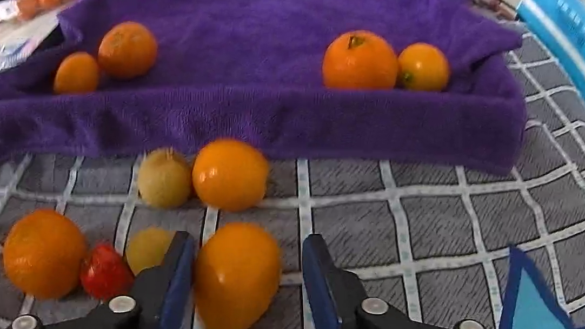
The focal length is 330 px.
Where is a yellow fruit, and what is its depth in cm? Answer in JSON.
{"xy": [164, 179], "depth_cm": 14.2}
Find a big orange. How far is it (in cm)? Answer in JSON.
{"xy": [237, 279], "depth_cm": 10.0}
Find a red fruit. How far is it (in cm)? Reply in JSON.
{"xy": [105, 271], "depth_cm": 11.5}
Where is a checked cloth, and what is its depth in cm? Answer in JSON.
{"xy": [486, 222], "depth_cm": 13.1}
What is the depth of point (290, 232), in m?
0.142
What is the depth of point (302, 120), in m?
0.152
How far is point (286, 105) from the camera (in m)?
0.149
